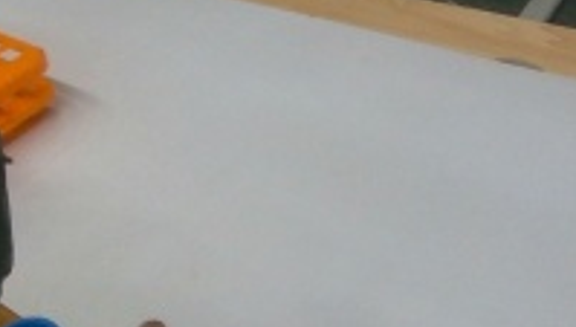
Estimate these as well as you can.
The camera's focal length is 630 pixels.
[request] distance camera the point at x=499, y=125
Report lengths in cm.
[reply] 37.8 centimetres
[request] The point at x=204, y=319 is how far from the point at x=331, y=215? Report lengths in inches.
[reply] 3.4 inches
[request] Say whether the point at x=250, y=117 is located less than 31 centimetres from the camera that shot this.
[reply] No
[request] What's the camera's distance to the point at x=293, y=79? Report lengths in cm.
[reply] 42.6 centimetres
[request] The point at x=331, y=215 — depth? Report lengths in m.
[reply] 0.332 metres
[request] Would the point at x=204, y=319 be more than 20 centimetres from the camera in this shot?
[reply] Yes
